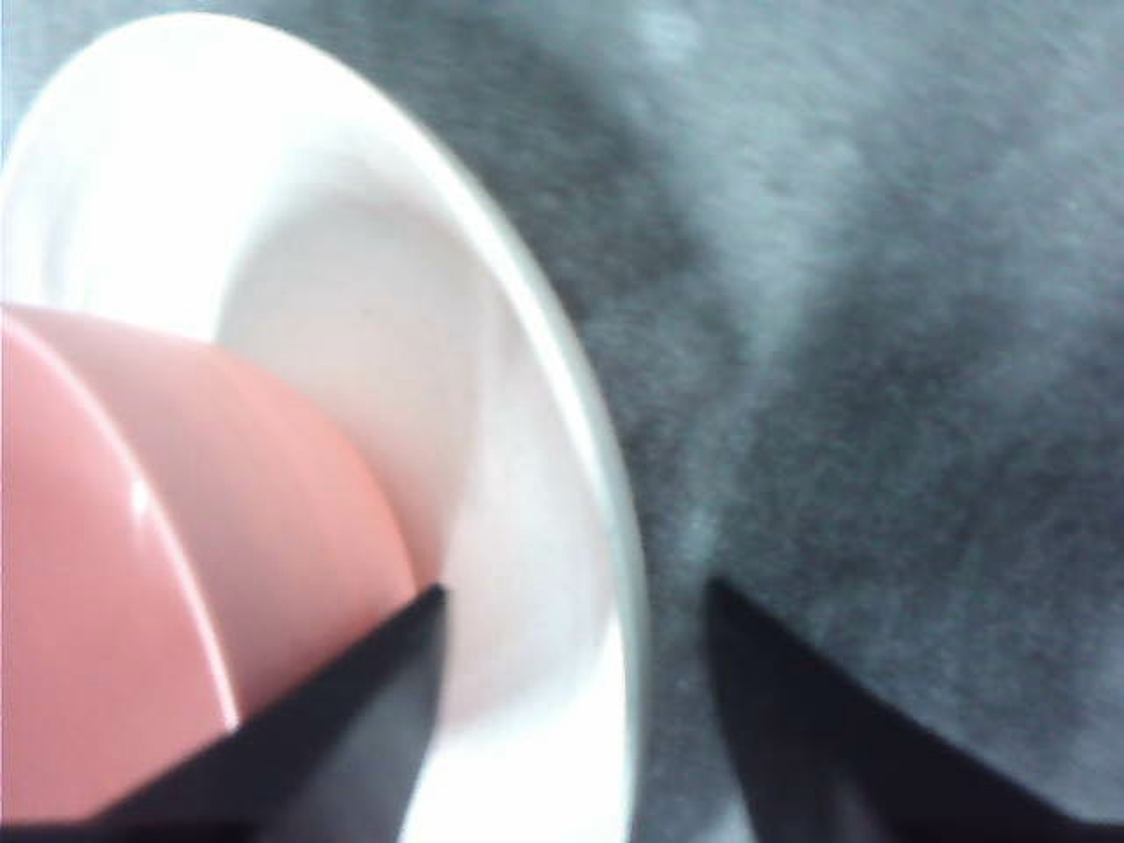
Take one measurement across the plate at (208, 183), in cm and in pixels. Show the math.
True size: about 16.5 cm
Opposite edges: (97, 43), (637, 777)
Apparent size = sqrt((637 - 97)^2 + (777 - 43)^2) = 911 px
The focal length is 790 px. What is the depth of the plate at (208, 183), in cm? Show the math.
Distance = focal length * true size / apparent size = 790 * 16.5 / 911 = 14.3 cm
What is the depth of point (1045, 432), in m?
0.092
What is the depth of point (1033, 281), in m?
0.090
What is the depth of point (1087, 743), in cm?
9.6
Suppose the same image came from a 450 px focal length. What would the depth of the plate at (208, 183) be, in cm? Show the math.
Distance = focal length * true size / apparent size = 450 * 16.5 / 911 = 8.2 cm
